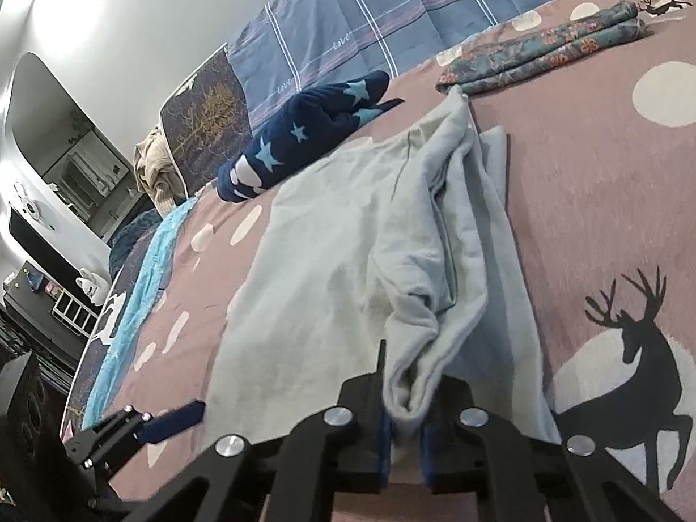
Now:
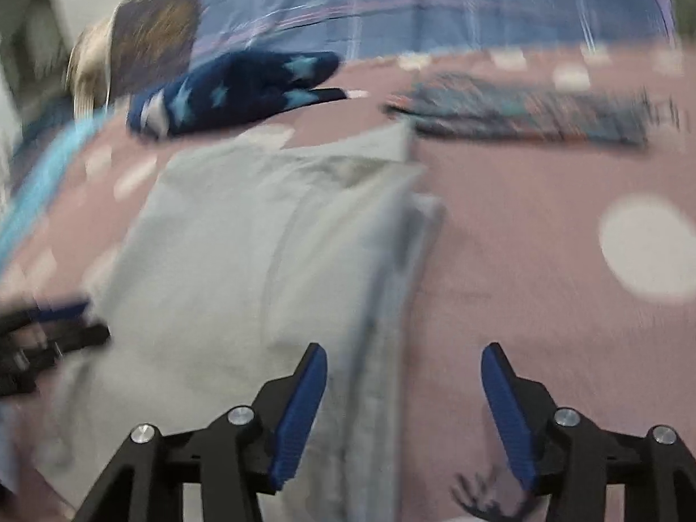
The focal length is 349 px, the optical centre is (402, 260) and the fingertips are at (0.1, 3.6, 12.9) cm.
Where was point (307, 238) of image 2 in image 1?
[411, 189]
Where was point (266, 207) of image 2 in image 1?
[369, 188]
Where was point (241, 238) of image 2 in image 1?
[359, 214]
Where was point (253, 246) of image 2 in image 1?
[366, 218]
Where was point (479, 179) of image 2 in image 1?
[529, 105]
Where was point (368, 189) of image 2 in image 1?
[446, 138]
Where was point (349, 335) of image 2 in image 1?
[466, 237]
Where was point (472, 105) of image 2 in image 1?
[503, 58]
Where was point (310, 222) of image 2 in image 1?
[410, 179]
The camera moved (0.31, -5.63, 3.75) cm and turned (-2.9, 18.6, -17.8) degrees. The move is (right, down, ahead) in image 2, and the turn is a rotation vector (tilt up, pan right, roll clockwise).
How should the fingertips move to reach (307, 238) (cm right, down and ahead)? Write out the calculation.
In image 1: (411, 189)
Lens distortion: small
Without the rotation = (411, 189) rotated by (2.9, -18.6, 17.8) degrees = (322, 156)
Parallax in y = 156 − 238 = -82 px
Pixels from centre = 156 − 260 = -104 px
Depth = (focal length × move down − pixels from centre × move ahead) ÷ parallax = (349 × (-5.63) − (-104) × 3.75) ÷ (-82) = (-1964.87 − (-390)) ÷ (-82) = -1574.87 ÷ (-82) = 19.2 cm
Right of the camera ≈ -5.4 cm
Down from the camera ≈ -1.2 cm
Offset = (right, down, depth) − fingertips = (-5.4, -1.2, 19.2) − (0.1, 3.6, 12.9) = (-5.5, -4.8, 6.3) cm
Between the fingers? no
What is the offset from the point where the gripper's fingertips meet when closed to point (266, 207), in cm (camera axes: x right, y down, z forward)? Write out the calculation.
In image 1: (369, 188)
Lens distortion: small
Without the rotation = (369, 188) rotated by (2.9, -18.6, 17.8) degrees = (277, 137)
Parallax in y = 137 − 207 = -70 px
Pixels from centre = 137 − 260 = -123 px
Depth = (focal length × move down − pixels from centre × move ahead) ÷ parallax = (349 × (-5.63) − (-123) × 3.75) ÷ (-70) = (-1964.87 − (-461.25)) ÷ (-70) = -1503.62 ÷ (-70) = 21.5 cm
Right of the camera ≈ -8.9 cm
Down from the camera ≈ -3.4 cm
Offset = (right, down, depth) − fingertips = (-8.9, -3.4, 21.5) − (0.1, 3.6, 12.9) = (-9.0, -7.0, 8.6) cm
Between the fingers? no
